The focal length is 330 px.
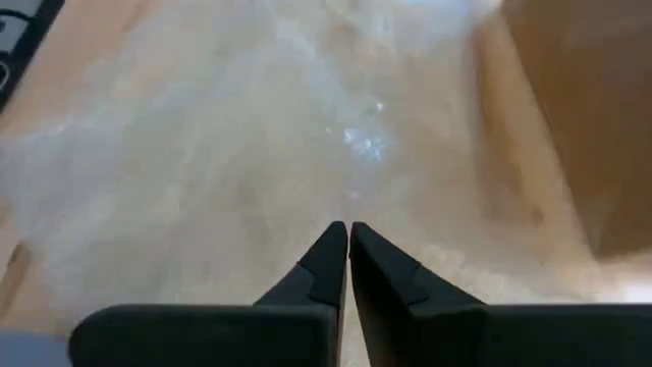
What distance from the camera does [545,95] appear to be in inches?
9.74

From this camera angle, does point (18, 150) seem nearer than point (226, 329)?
No

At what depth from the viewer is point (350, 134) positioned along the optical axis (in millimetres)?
232

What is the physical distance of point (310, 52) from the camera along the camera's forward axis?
25.4cm

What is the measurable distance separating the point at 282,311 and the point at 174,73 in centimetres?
25.4

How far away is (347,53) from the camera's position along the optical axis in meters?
0.255

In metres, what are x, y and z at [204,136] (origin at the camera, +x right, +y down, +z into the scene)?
(-0.084, -0.034, 0.227)

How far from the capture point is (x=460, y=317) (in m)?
0.041

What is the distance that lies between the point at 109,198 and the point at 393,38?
236 mm

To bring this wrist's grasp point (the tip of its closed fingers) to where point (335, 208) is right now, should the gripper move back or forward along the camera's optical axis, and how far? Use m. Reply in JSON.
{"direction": "forward", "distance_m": 0.104}

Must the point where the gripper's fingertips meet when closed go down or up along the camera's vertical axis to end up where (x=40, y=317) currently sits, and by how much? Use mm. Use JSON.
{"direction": "down", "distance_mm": 57}

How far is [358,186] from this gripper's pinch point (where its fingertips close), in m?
0.111

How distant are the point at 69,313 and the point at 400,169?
0.714 feet

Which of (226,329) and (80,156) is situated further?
(80,156)

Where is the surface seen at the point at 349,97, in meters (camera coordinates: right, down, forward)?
(0.017, -0.064, 0.242)

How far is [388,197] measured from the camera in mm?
217

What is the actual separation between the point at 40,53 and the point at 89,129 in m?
0.082

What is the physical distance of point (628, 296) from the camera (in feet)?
0.655

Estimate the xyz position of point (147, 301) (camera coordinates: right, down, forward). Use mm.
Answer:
(-104, 68, 190)

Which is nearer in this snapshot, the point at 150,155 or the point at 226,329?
the point at 226,329

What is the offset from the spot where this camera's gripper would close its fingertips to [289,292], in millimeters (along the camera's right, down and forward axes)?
(-17, 2, -48)

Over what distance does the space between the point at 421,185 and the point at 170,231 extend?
6.44 inches

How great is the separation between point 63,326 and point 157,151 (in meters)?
0.115

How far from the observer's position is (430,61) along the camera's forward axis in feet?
0.839

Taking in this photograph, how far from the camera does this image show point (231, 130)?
229mm
